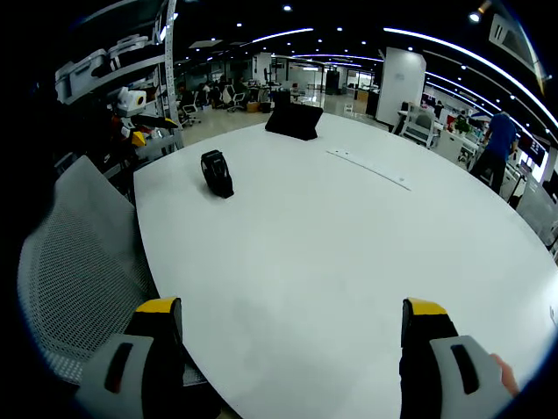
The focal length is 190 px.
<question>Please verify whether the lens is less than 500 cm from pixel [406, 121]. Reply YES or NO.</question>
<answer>YES</answer>
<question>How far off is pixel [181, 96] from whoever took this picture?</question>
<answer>Maybe 368.2 cm.</answer>
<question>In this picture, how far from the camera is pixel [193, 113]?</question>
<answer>Roughly 439.5 cm from the viewpoint.</answer>
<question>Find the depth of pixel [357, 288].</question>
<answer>About 23.2 cm.</answer>
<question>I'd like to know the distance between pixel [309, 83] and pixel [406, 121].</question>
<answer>approx 441.9 cm</answer>
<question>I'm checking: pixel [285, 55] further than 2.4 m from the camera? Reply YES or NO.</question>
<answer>YES</answer>
